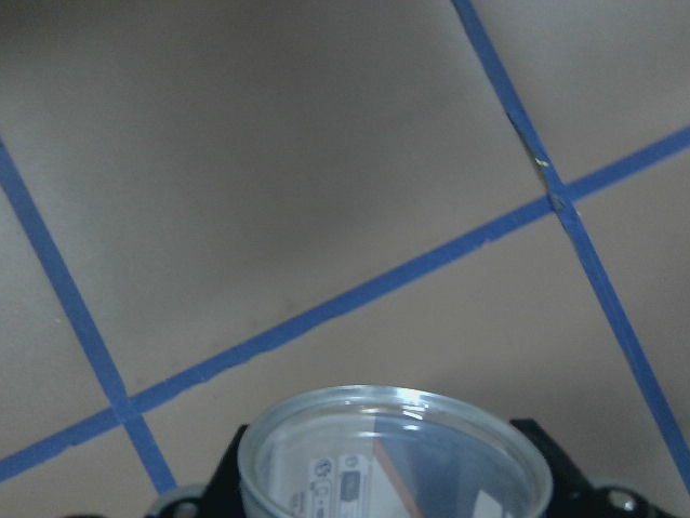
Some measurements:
Please estimate how far the spot at pixel x=622, y=38 lies from the spot at pixel x=246, y=153. Report lengths in cm. Reply in plain English. I'd say 20.5 centimetres.
What is the distance between the camera and the spot at pixel x=249, y=382? Report lengths in cm. Reply in plain English. Somewhere near 24.6 centimetres.
What's the camera's distance to the spot at pixel x=65, y=207? Report lengths in cm. Reply in plain English. Maybe 24.1 centimetres.
Is distance camera to the spot at pixel x=246, y=153 smaller than 60 centimetres? Yes or no? Yes
What's the as-the-crow-flies distance from the spot at pixel x=249, y=382 to the spot at pixel x=495, y=318? Report lengths in cm. Reply in plain English. Somewhere around 12.7 centimetres.
Estimate depth: the spot at pixel x=622, y=38. Report lengths in cm. Reply in plain English. I'd estimate 26.3 centimetres.
Estimate how far from the lens the spot at pixel x=495, y=318 is. Report lengths in cm. Reply in plain English. Maybe 25.5 centimetres.
